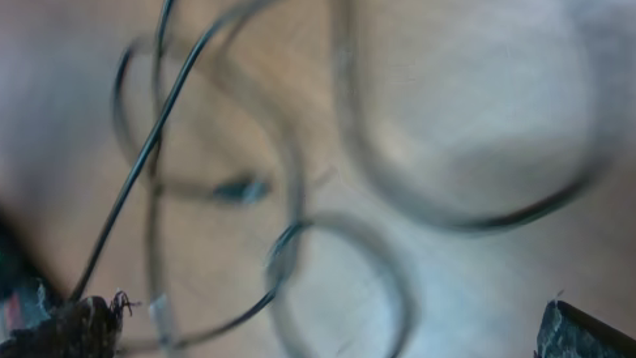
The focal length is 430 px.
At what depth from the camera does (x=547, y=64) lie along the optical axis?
0.549ft

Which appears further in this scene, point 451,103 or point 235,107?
point 235,107

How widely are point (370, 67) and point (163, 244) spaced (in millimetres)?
248

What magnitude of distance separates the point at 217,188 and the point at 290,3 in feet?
0.462

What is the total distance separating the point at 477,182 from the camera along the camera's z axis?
197mm

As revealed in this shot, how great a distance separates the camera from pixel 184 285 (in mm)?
366

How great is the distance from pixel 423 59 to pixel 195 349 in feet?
1.047

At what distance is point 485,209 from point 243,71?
0.541 feet

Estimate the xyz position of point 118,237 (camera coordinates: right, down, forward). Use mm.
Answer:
(-190, 55, 412)

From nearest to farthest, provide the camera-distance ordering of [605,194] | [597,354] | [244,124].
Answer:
1. [597,354]
2. [605,194]
3. [244,124]

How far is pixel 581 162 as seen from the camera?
0.556ft

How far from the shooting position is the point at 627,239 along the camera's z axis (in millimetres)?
167

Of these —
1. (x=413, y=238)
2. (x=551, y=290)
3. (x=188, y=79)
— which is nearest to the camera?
(x=551, y=290)

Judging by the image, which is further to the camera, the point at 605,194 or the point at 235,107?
the point at 235,107

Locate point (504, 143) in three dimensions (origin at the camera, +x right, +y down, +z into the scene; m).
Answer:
(0.083, -0.016, 0.185)

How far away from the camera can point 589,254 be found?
17.6 centimetres

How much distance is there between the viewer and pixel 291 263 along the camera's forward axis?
28.3 cm

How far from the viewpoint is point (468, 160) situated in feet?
0.646

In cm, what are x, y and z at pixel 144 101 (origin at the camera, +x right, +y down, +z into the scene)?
(-13.6, -6.1, 33.4)

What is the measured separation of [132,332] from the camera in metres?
0.446

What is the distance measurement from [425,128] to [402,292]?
0.094m

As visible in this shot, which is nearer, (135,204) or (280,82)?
(280,82)

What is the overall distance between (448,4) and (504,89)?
4.5 cm
